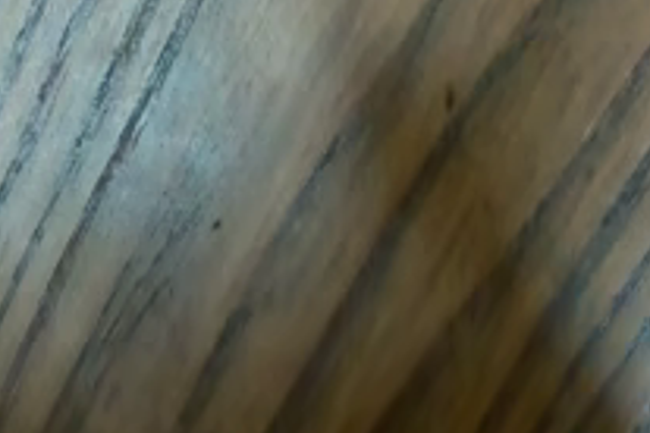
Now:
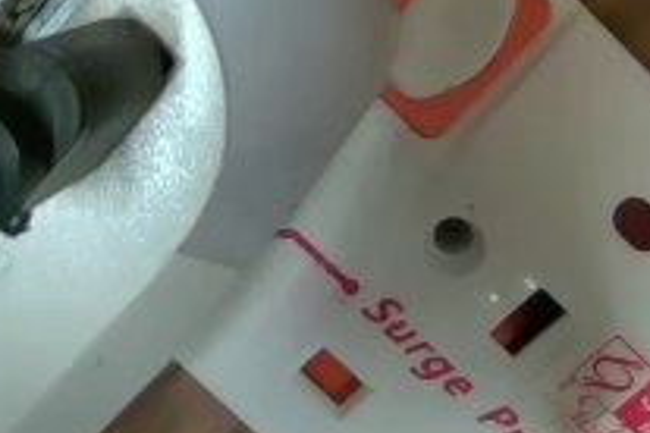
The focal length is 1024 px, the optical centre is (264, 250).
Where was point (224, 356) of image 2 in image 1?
out of view
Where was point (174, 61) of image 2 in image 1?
out of view
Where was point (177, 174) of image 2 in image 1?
out of view
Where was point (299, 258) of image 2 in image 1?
out of view
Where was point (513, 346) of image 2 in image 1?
out of view
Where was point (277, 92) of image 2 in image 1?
out of view
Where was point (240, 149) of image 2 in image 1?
out of view
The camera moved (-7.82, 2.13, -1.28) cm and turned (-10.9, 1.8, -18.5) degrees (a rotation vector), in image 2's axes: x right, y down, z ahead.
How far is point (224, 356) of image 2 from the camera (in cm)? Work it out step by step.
In image 1: out of view, so can't triangulate
Depth ≈ 13.0 cm
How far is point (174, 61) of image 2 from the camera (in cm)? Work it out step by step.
In image 1: out of view, so can't triangulate
Depth ≈ 8.4 cm
